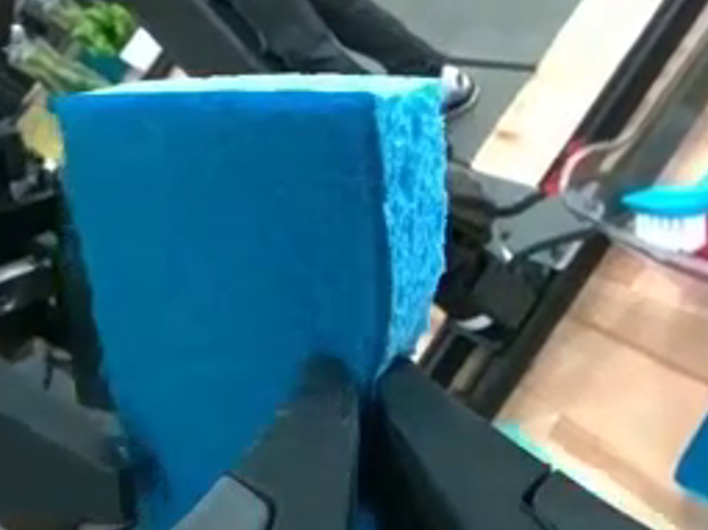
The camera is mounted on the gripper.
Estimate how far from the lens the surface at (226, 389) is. The surface at (226, 389) has a depth from the camera of 129 millimeters.
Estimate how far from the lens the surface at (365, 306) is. The surface at (365, 306) has a depth from the camera of 113 millimeters.
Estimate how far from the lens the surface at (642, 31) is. The surface at (642, 31) has a depth from the camera of 651 millimeters.
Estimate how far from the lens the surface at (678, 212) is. The surface at (678, 212) has a depth from the camera of 491 millimeters.
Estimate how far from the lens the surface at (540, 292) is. The surface at (540, 292) has a depth from the camera of 586 millimeters.
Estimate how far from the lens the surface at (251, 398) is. The surface at (251, 398) has a depth from the camera of 127 millimeters.
